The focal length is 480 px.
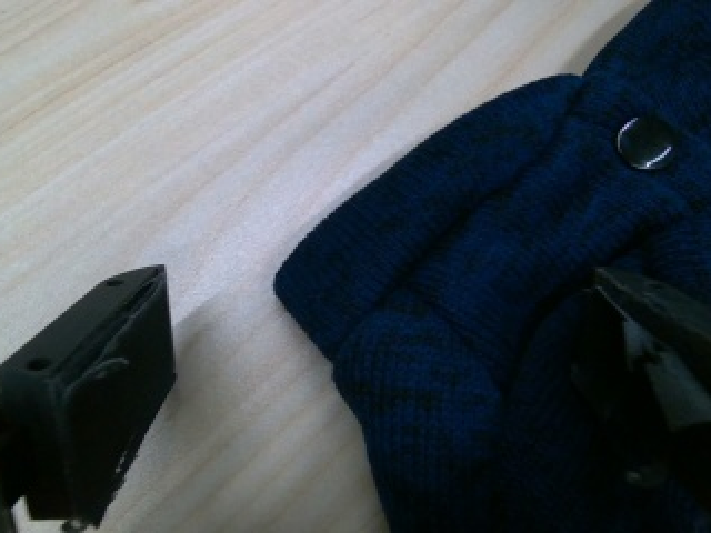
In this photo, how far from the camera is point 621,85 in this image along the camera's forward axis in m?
0.110

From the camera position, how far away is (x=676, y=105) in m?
0.110

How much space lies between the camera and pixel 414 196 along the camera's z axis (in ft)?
0.319

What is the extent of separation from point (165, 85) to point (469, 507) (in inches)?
4.76

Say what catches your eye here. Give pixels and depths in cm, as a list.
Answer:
- small shiny round snap button [649,145]: 10.5 cm

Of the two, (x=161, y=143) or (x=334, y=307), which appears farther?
(x=161, y=143)

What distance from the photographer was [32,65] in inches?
4.90

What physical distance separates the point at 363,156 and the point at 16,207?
8.6 centimetres

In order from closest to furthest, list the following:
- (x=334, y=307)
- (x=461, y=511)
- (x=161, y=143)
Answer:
(x=461, y=511) → (x=334, y=307) → (x=161, y=143)

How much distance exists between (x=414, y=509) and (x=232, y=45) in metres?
0.122

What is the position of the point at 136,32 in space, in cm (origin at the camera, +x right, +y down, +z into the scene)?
(-6.1, -6.5, 13.1)

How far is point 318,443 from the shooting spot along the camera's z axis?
102mm

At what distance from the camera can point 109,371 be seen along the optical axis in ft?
0.216

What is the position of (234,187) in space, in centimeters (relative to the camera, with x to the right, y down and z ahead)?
(-3.0, -2.0, 11.8)

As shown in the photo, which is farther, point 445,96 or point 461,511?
point 445,96

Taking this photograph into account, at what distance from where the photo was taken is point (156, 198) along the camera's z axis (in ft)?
0.379

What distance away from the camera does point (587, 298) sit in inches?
3.31
